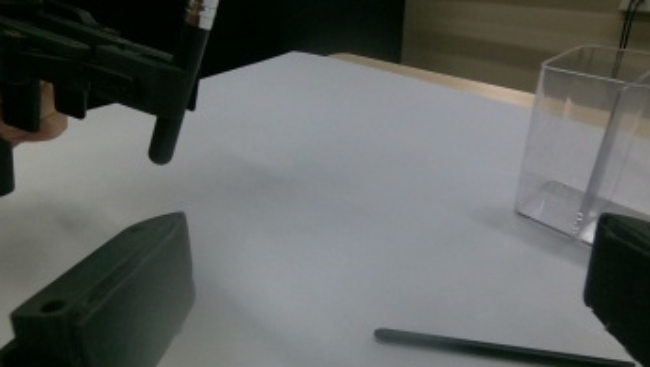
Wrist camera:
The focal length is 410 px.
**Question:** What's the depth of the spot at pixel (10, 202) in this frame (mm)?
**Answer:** The camera is 338 mm from the spot at pixel (10, 202).

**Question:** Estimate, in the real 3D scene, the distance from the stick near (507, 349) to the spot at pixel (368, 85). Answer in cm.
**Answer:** Close to 38.3 cm.

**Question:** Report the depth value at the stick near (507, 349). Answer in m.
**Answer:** The stick near (507, 349) sits about 0.180 m away.

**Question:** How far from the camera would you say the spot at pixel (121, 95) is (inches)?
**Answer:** I'd say 7.4 in.

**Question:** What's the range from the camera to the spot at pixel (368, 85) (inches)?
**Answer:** 19.9 in from the camera.

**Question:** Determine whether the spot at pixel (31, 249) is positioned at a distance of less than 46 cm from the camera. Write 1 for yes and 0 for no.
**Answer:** 1

